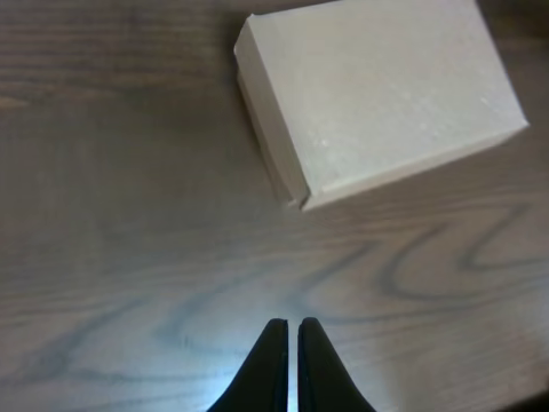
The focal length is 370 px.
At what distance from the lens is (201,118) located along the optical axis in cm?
34.8

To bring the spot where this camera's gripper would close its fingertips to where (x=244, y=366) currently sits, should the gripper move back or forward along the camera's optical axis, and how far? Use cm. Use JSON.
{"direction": "back", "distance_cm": 2.7}

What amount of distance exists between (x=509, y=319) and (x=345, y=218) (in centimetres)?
21.3

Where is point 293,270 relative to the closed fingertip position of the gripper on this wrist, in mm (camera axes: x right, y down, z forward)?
(15, 26, 252)

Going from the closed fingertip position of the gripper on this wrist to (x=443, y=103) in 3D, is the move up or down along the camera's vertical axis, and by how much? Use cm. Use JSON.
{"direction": "up", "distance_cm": 11.2}

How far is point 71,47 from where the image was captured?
0.334 m

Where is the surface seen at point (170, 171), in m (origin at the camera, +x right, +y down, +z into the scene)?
(-0.092, -0.031, 0.337)

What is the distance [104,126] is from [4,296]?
15.9 cm

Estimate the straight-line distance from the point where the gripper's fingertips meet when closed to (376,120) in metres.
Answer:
0.206

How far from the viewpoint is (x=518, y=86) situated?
16.64 inches

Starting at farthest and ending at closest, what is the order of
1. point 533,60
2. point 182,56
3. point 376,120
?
1. point 533,60
2. point 182,56
3. point 376,120

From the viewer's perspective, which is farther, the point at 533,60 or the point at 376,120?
the point at 533,60

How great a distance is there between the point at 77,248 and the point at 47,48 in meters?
0.177

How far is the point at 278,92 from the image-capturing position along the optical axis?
25.4 centimetres

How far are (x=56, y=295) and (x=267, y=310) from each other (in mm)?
175

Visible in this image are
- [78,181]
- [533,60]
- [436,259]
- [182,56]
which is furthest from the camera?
[533,60]

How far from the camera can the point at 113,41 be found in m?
0.342

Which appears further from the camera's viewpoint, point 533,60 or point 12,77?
point 533,60

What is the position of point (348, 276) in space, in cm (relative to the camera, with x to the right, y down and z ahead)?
(7.2, 6.8, 35.6)

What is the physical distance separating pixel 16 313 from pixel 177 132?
0.645ft

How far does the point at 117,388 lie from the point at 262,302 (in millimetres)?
137

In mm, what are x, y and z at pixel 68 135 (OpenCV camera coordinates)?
(-177, -60, 325)

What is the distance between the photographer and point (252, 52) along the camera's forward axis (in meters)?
0.266

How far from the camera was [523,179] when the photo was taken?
0.408 metres

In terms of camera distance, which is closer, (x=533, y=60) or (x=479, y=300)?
(x=479, y=300)

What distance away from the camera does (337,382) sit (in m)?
0.061

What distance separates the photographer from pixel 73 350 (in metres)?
0.306
